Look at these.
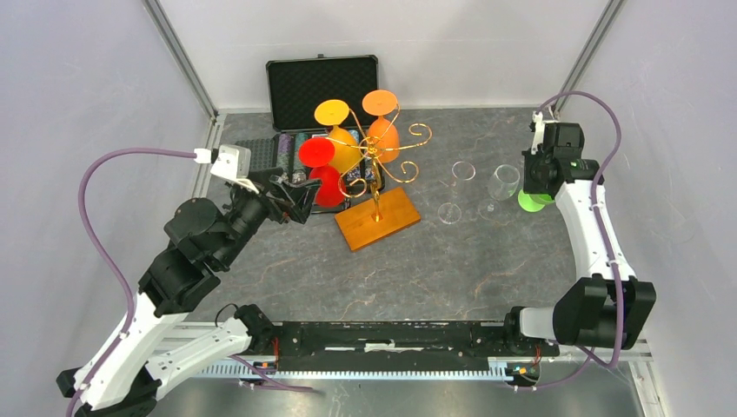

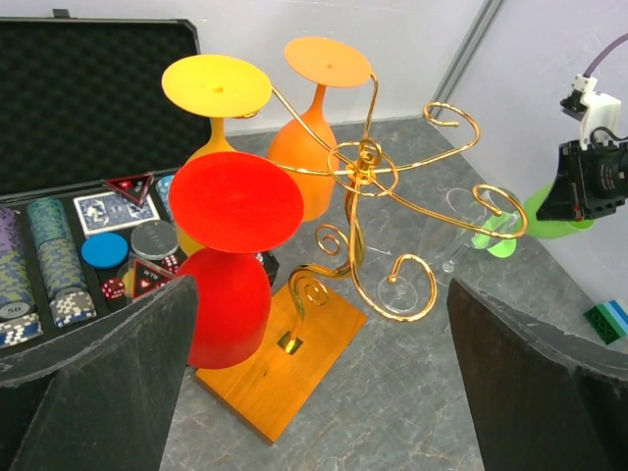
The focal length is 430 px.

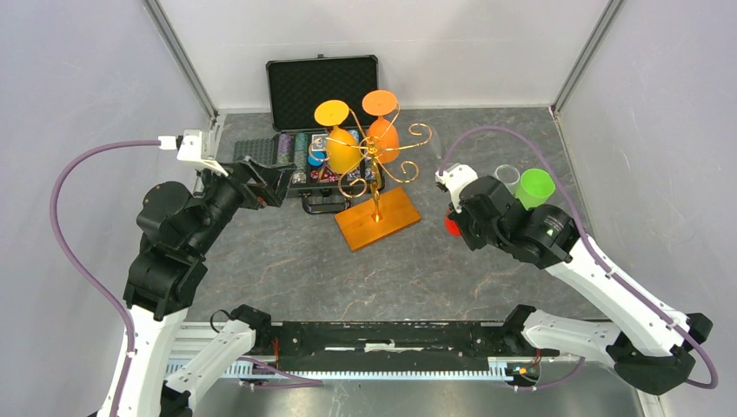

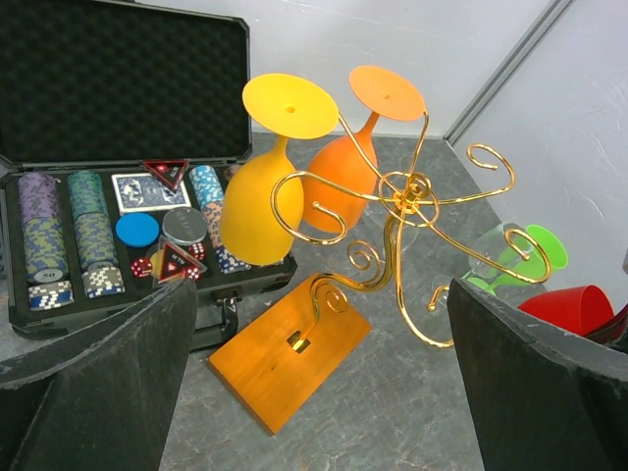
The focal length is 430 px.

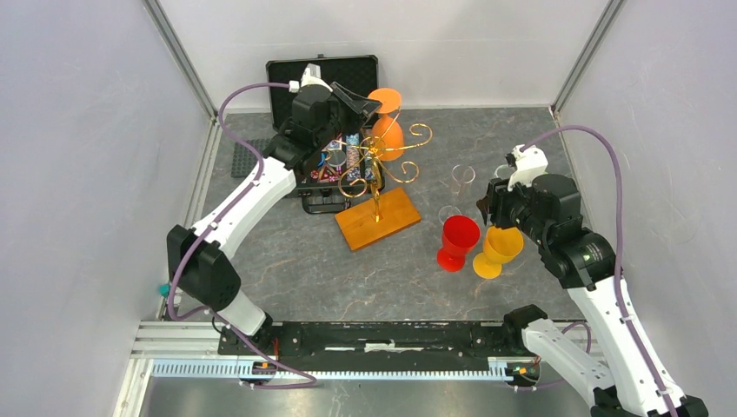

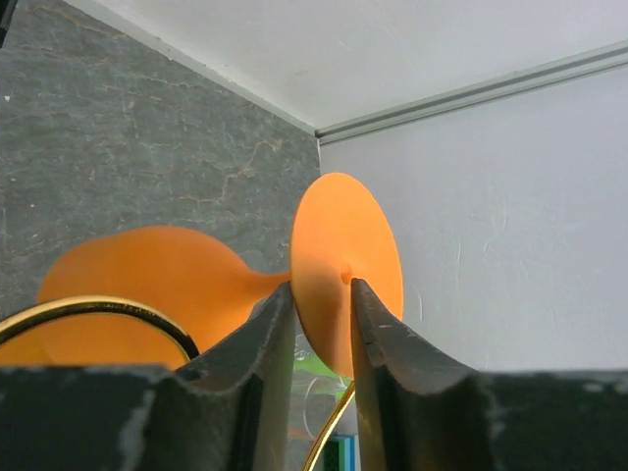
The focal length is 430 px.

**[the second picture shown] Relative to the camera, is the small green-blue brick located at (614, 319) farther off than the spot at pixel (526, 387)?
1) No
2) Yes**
2

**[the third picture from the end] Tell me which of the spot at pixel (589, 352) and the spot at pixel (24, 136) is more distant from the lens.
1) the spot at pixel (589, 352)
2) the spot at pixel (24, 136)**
2

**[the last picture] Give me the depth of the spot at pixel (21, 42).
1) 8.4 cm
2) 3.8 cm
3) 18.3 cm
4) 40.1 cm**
4

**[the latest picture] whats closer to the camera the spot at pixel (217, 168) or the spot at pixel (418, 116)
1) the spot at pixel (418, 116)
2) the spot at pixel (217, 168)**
2

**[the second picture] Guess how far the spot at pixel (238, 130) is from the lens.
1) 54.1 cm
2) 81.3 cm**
2

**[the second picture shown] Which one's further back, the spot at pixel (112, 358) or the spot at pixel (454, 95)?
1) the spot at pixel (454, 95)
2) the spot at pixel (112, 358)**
1

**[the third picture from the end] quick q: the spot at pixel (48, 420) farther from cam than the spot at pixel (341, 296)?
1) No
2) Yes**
1

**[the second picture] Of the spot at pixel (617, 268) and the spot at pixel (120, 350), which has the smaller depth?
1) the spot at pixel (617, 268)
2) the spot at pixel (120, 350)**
2

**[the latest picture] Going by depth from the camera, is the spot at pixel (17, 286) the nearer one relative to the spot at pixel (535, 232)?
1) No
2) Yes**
2

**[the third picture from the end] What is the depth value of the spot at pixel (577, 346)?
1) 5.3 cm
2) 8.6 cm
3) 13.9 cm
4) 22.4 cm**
2

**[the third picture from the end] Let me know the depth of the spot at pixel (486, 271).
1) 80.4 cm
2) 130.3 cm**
1

